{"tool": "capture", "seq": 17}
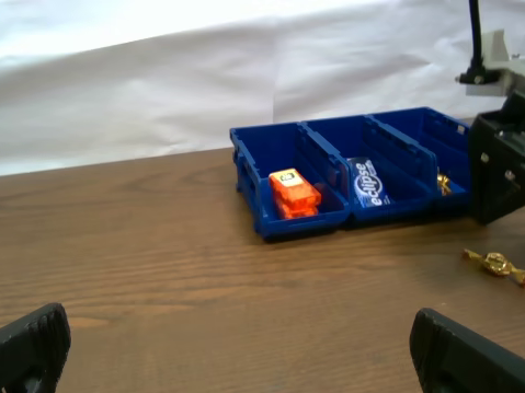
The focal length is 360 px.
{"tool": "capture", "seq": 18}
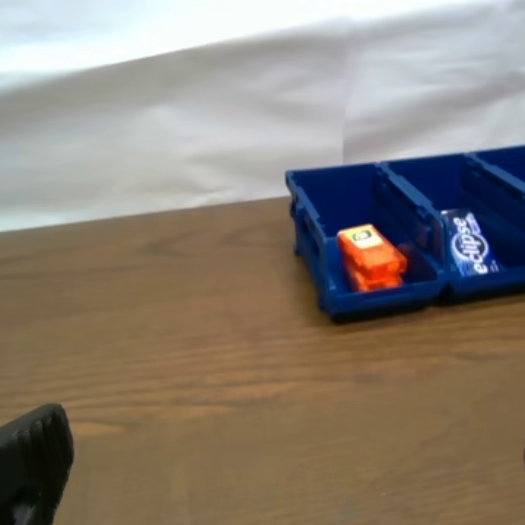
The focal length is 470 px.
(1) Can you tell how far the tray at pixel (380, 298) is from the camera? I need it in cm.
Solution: roughly 38.0 cm
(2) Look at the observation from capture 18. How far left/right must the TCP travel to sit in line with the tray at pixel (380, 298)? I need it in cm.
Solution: 5.6 cm right
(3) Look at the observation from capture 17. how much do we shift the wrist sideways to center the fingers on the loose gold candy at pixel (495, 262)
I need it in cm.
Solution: 23.7 cm right
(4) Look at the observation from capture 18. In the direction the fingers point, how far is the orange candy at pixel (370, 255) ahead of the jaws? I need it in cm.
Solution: roughly 29.5 cm
